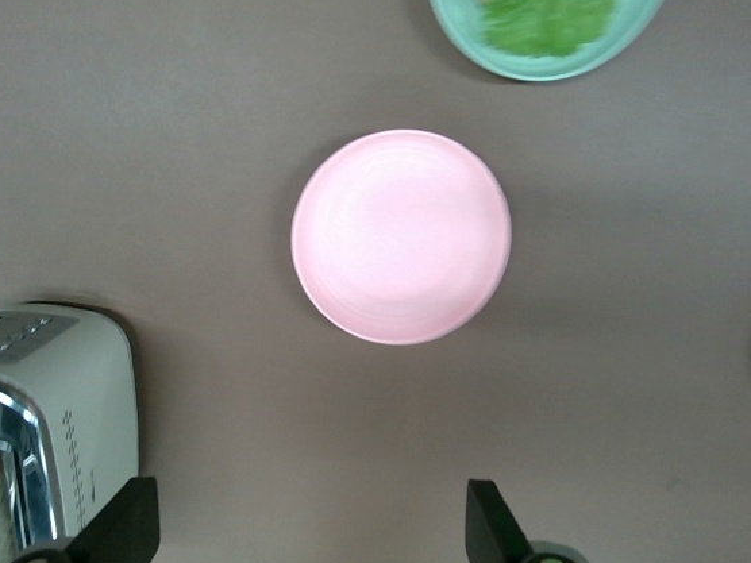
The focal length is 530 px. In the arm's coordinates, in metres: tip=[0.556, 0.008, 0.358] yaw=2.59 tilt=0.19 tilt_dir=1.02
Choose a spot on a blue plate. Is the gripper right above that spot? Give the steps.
Blue plate: pixel (455, 4)
Where the gripper would land: (333, 277)
Offset right in the picture ≈ 0.109 m
Offset up in the picture ≈ 0.234 m
Picture right, in the arm's axes = (cos(yaw), sin(yaw)) = (cos(2.59), sin(2.59)) = (-0.852, 0.524)
Picture up, in the arm's axes = (-sin(yaw), cos(yaw)) = (-0.524, -0.852)
Move = offset right * picture right + offset up * picture up = 0.109 * (-0.852, 0.524) + 0.234 * (-0.524, -0.852) = (-0.215, -0.142) m
New position = tip + move = (0.556, 0.008) + (-0.215, -0.142) = (0.341, -0.134) m
Length of the move = sqrt((-0.215)^2 + (-0.142)^2) = 0.258 m
Lined up (within 0.02 m)? 0.258 >= 0.02, so no
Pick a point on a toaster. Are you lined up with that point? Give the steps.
Toaster: pixel (23, 389)
Where the gripper would land: (333, 277)
Offset right in the picture ≈ -0.222 m
Offset up in the picture ≈ -0.045 m
Picture right, in the arm's axes = (cos(yaw), sin(yaw)) = (cos(2.59), sin(2.59)) = (-0.852, 0.524)
Picture up, in the arm's axes = (-sin(yaw), cos(yaw)) = (-0.524, -0.852)
Move = offset right * picture right + offset up * picture up = -0.222 * (-0.852, 0.524) + (-0.045) * (-0.524, -0.852) = (0.213, -0.078) m
New position = tip + move = (0.556, 0.008) + (0.213, -0.078) = (0.769, -0.070) m
Length of the move = sqrt(0.213^2 + (-0.078)^2) = 0.227 m
Lined up (within 0.02 m)? 0.227 >= 0.02, so no
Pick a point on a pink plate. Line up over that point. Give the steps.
Pink plate: pixel (401, 223)
Where the gripper would land: (333, 277)
Offset right in the picture ≈ 0.066 m
Offset up in the picture ≈ 0.050 m
Picture right, in the arm's axes = (cos(yaw), sin(yaw)) = (cos(2.59), sin(2.59)) = (-0.852, 0.524)
Picture up, in the arm's axes = (-sin(yaw), cos(yaw)) = (-0.524, -0.852)
Move = offset right * picture right + offset up * picture up = 0.066 * (-0.852, 0.524) + 0.050 * (-0.524, -0.852) = (-0.082, -0.008) m
New position = tip + move = (0.556, 0.008) + (-0.082, -0.008) = (0.474, 0.000) m
Length of the move = sqrt((-0.082)^2 + (-0.008)^2) = 0.082 m
Lined up to begin with (within 0.02 m)? 0.082 >= 0.02, so no
